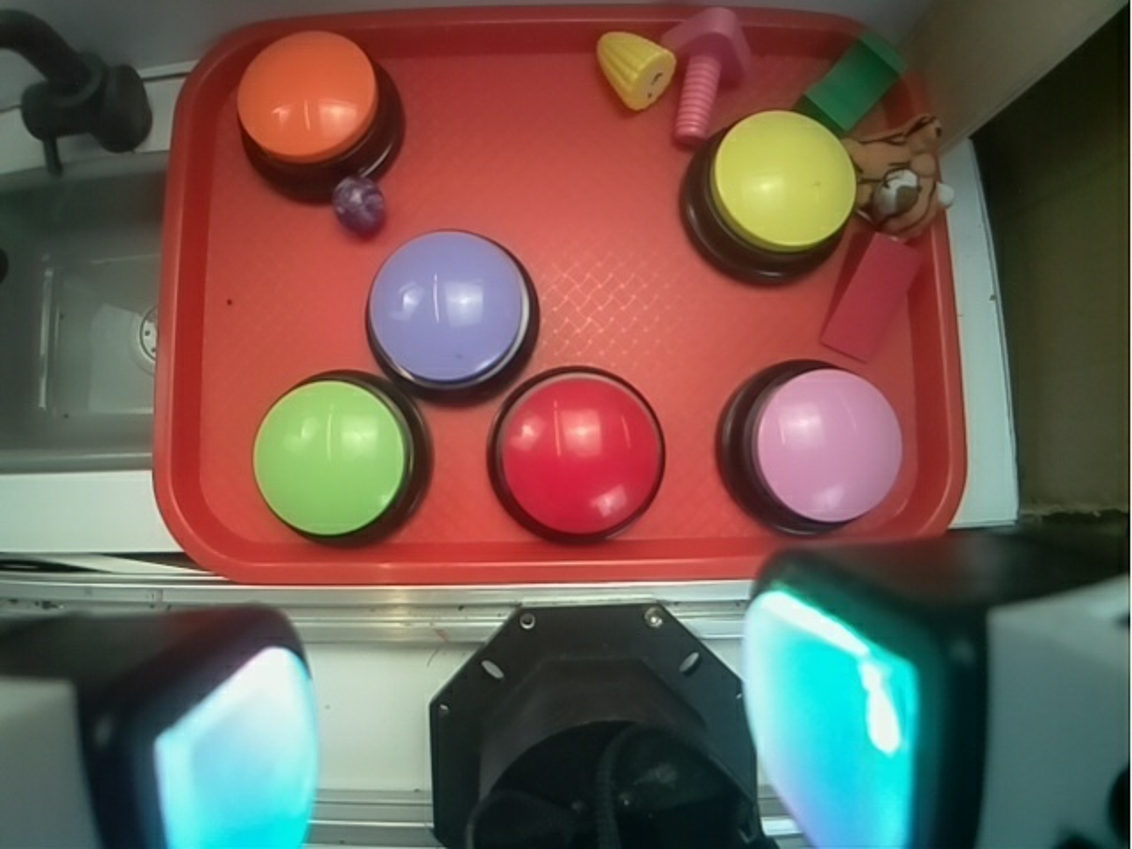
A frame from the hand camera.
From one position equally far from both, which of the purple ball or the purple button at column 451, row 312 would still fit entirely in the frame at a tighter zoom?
The purple ball.
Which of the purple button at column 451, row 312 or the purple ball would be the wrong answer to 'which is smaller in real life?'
The purple button.
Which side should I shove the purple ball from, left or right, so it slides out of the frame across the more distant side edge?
Left.
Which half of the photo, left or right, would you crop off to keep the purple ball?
Right.
